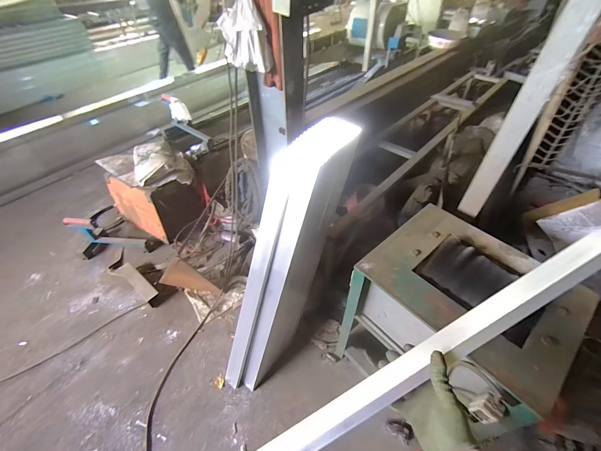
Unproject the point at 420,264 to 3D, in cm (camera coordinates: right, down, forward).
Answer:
(39.6, 12.8, 91.4)

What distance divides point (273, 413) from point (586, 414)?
1268 mm

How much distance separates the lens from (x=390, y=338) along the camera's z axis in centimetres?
104.4

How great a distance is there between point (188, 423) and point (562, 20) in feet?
6.321

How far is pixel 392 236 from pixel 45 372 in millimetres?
1772

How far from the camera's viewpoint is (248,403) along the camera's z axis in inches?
50.64

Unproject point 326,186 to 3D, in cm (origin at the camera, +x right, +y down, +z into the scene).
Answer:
(8.8, -13.4, 94.1)

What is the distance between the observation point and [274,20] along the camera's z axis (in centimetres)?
91.6

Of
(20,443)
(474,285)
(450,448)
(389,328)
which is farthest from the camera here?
(20,443)

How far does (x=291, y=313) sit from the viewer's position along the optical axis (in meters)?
1.245

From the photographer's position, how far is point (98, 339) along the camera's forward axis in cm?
147.3

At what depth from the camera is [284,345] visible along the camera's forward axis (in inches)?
54.53

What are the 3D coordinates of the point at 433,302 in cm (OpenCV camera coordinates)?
(41.1, 23.7, 85.4)

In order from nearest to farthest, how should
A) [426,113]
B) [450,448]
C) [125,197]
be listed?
[450,448], [125,197], [426,113]

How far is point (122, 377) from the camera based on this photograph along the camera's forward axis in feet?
4.475

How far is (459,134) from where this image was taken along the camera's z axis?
2.343 m

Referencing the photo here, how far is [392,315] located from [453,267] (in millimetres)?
274

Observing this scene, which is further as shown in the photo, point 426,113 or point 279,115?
point 426,113

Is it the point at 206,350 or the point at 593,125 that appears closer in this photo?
the point at 206,350

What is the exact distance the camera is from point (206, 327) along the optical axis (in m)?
1.520

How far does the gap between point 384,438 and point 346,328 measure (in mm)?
477

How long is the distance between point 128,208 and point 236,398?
1330 millimetres
